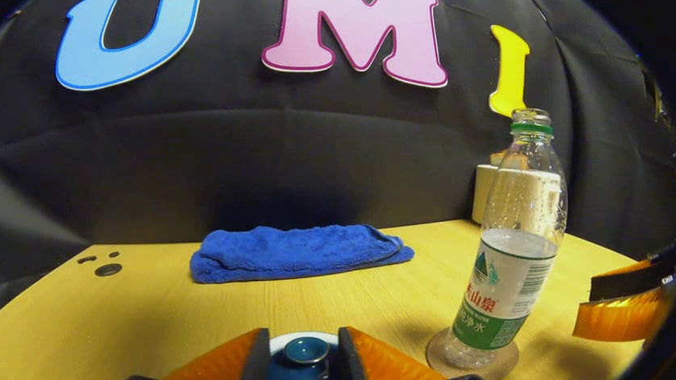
- farther one between the spot at (201, 147) and the dark-blue ceramic teacup lid near (303, 370): The spot at (201, 147).
- depth at the spot at (470, 134): 51 cm.
- the spot at (366, 369) depth from viewpoint: 9 cm.
- deeper object, the spot at (372, 301) vs the spot at (250, 106): The spot at (250, 106).
- the spot at (433, 330) depth from viewpoint: 21 cm.
- lens-to-spot at (262, 348) distance: 10 cm.
